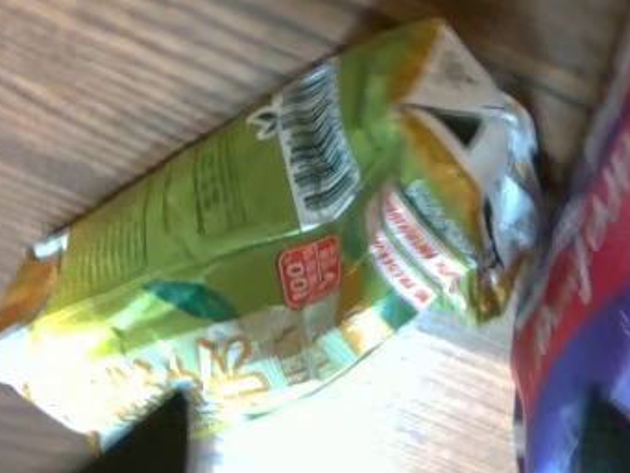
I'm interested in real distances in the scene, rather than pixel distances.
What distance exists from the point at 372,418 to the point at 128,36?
0.132 m

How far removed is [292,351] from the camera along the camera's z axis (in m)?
0.110

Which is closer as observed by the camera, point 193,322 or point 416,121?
point 416,121

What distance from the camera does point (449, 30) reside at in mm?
110

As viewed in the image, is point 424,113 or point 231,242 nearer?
point 424,113

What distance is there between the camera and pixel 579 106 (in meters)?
0.124

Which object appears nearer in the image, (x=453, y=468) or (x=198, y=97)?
(x=198, y=97)

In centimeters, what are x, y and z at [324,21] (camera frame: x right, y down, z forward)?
(0.2, -4.6, 12.7)

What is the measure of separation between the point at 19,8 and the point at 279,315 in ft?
0.318

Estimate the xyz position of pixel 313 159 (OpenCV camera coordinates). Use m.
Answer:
(0.000, -0.014, 0.111)

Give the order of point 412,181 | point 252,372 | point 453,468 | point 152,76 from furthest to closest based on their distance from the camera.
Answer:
point 453,468, point 152,76, point 252,372, point 412,181

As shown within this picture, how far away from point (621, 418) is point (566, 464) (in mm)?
28

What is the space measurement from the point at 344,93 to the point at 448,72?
0.019 meters

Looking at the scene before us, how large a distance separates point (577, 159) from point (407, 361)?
80 mm

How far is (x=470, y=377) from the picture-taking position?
174mm

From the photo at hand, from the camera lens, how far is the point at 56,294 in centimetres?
14.3

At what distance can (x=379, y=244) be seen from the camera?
9.8 cm

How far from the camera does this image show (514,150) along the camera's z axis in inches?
4.17

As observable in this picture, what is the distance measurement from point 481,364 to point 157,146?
10.7 cm

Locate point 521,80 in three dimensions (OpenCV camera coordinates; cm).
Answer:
(4.5, -3.4, 12.4)

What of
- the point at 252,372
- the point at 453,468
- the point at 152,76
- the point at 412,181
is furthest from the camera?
the point at 453,468

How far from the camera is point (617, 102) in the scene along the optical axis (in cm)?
10.0

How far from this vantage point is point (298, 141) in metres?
0.116
